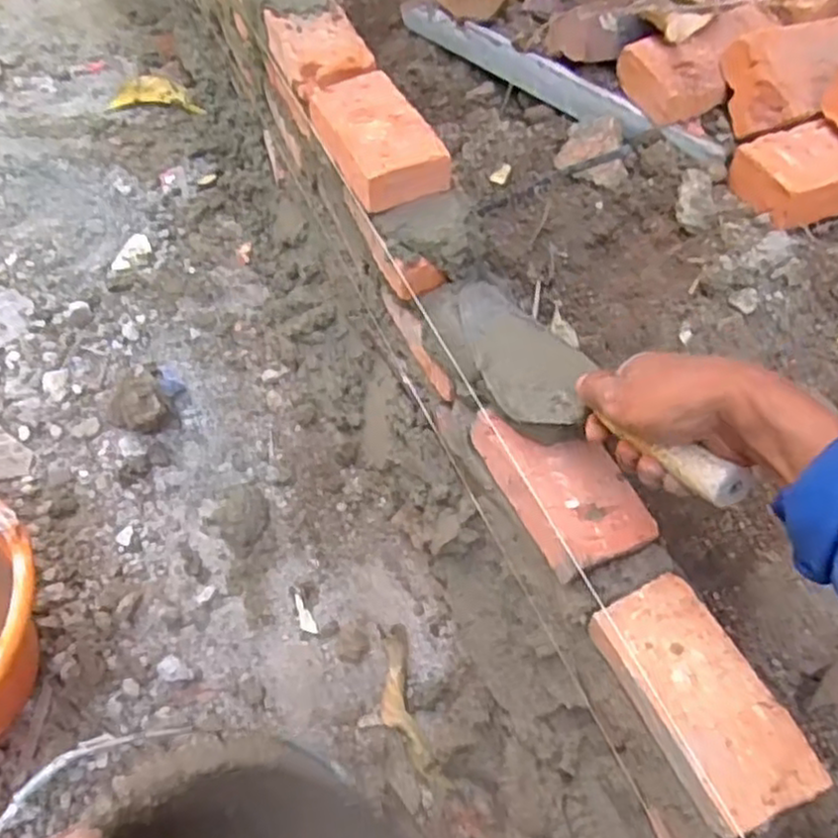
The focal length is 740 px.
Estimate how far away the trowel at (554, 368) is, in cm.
55.0
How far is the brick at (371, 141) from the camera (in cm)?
68.2
